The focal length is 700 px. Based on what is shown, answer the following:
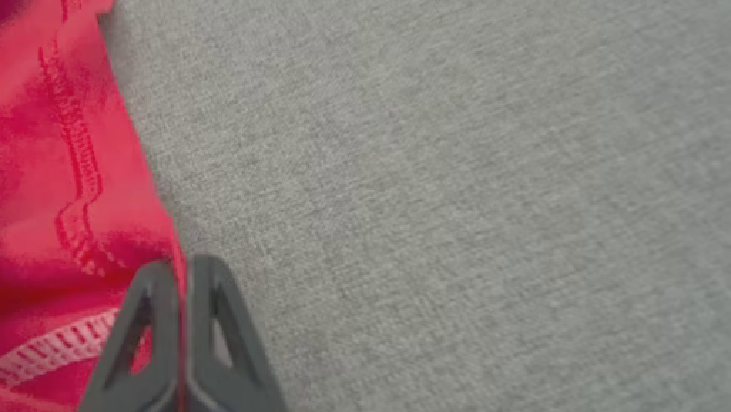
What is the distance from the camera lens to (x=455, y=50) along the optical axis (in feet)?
0.56

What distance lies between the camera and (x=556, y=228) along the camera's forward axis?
14.3cm

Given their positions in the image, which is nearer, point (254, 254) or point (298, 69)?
point (254, 254)

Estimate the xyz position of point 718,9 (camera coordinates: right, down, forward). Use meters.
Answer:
(0.073, -0.042, 0.174)

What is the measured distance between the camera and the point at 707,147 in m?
0.15

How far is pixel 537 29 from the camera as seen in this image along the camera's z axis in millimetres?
174

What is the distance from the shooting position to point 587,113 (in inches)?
6.24

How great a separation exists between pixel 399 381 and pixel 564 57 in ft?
0.27

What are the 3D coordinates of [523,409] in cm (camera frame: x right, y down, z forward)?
(2.5, 3.3, 12.4)

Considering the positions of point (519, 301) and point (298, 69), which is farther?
point (298, 69)

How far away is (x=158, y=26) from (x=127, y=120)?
0.126 feet

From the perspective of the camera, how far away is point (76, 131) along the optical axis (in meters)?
0.16

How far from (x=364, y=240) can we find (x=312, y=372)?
29 mm

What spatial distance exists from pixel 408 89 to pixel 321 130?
22mm

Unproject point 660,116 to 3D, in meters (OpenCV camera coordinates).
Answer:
(0.056, -0.017, 0.158)

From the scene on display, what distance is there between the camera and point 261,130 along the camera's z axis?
6.33 inches

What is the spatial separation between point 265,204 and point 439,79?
4.9cm

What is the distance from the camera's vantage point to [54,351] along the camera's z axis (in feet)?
0.38

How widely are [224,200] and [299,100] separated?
3.2 cm

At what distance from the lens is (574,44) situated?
0.17 meters
